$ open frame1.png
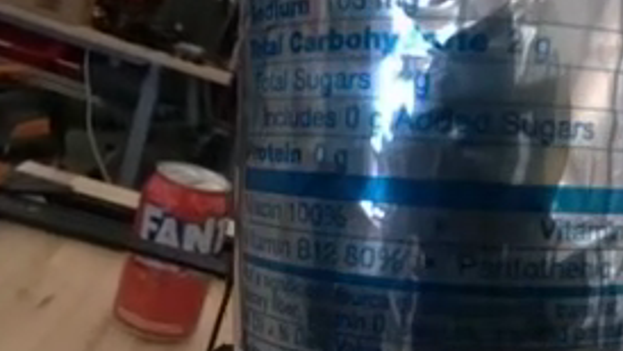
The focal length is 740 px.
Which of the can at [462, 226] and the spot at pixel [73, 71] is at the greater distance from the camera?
the spot at pixel [73, 71]
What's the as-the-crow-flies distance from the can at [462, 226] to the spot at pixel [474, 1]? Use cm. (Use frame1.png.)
2.1 cm
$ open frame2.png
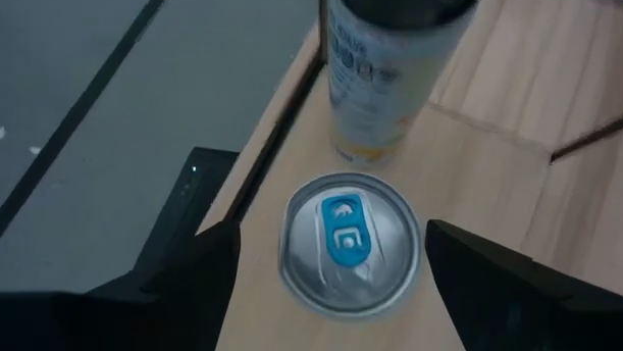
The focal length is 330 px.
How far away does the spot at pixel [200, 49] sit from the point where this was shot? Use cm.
131.9 cm
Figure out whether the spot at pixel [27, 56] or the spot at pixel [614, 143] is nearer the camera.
the spot at pixel [614, 143]
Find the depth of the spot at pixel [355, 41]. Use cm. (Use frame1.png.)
7.3 cm
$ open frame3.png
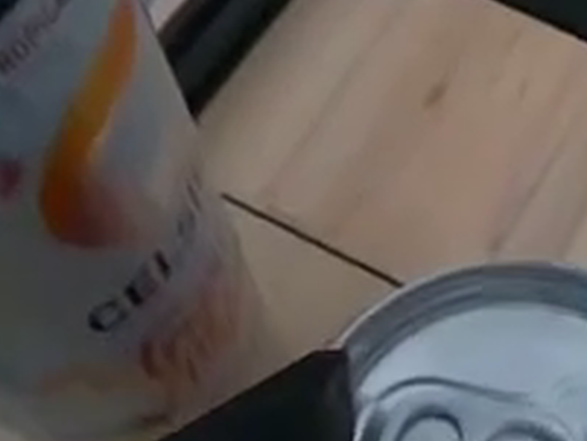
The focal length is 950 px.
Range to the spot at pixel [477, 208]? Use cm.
30.8 cm
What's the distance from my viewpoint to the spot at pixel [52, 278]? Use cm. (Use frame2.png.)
111.0 cm
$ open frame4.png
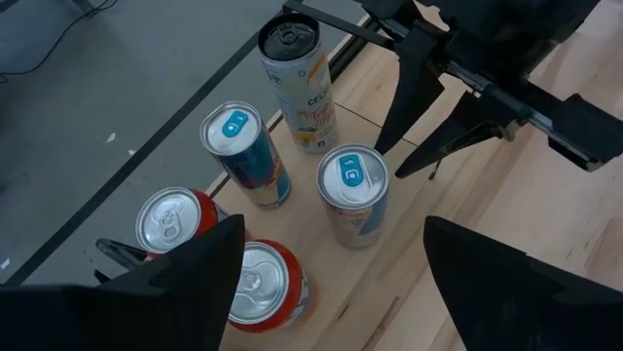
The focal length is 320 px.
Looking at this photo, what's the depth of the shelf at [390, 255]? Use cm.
37.0 cm
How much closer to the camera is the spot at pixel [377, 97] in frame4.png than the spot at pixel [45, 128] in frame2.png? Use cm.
78.5 cm
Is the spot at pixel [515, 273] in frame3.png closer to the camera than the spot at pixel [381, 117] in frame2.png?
yep
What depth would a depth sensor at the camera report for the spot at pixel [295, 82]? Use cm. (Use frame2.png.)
31.0 cm
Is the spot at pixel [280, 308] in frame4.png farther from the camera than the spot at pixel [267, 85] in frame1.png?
yep
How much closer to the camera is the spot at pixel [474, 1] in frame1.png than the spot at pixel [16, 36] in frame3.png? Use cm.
3.4 cm
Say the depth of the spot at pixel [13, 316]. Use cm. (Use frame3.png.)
13.2 cm
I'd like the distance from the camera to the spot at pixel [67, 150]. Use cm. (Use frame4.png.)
165.3 cm
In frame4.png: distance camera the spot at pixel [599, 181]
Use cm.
37.2 cm
